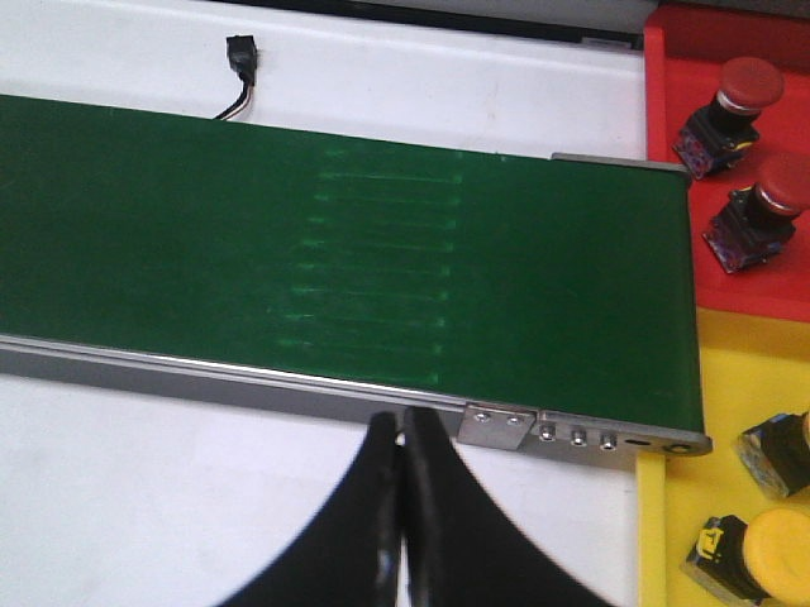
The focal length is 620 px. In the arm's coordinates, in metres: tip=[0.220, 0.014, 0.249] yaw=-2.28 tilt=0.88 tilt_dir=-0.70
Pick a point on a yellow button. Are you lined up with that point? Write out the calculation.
Yellow button: at (777, 536)
Going straight down, the gripper lands at: (423, 563)
Gap right in the image ≈ 0.146 m
Gap up in the image ≈ 0.008 m
Image right, in the arm's axes = (cos(yaw), sin(yaw)) = (cos(-2.28), sin(-2.28)) = (-0.651, -0.759)
Image up, in the arm's axes = (-sin(yaw), cos(yaw)) = (0.759, -0.651)
Move = gap right * image right + gap up * image up = 0.146 * (-0.651, -0.759) + 0.008 * (0.759, -0.651) = (-0.089, -0.116) m
Goal = tip + move = (0.220, 0.014) + (-0.089, -0.116) = (0.131, -0.102) m
Length of the move = sqrt((-0.089)^2 + (-0.116)^2) = 0.146 m
Lined up (within 0.02 m)? 0.146 >= 0.02, so no
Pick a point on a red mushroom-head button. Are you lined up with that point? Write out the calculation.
Red mushroom-head button: at (752, 82)
Going straight down, the gripper lands at: (423, 563)
Gap right in the image ≈ 0.201 m
Gap up in the image ≈ 0.256 m
Image right, in the arm's axes = (cos(yaw), sin(yaw)) = (cos(-2.28), sin(-2.28)) = (-0.651, -0.759)
Image up, in the arm's axes = (-sin(yaw), cos(yaw)) = (0.759, -0.651)
Move = gap right * image right + gap up * image up = 0.201 * (-0.651, -0.759) + 0.256 * (0.759, -0.651) = (0.063, -0.319) m
Goal = tip + move = (0.220, 0.014) + (0.063, -0.319) = (0.283, -0.305) m
Length of the move = sqrt(0.063^2 + (-0.319)^2) = 0.325 m
Lined up (within 0.02 m)? 0.325 >= 0.02, so no
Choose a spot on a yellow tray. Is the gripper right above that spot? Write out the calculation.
Yellow tray: at (754, 359)
Going straight down, the gripper lands at: (423, 563)
Gap right in the image ≈ 0.199 m
Gap up in the image ≈ 0.115 m
Image right, in the arm's axes = (cos(yaw), sin(yaw)) = (cos(-2.28), sin(-2.28)) = (-0.651, -0.759)
Image up, in the arm's axes = (-sin(yaw), cos(yaw)) = (0.759, -0.651)
Move = gap right * image right + gap up * image up = 0.199 * (-0.651, -0.759) + 0.115 * (0.759, -0.651) = (-0.042, -0.226) m
Goal = tip + move = (0.220, 0.014) + (-0.042, -0.226) = (0.178, -0.212) m
Length of the move = sqrt((-0.042)^2 + (-0.226)^2) = 0.230 m
Lined up (within 0.02 m)? 0.230 >= 0.02, so no
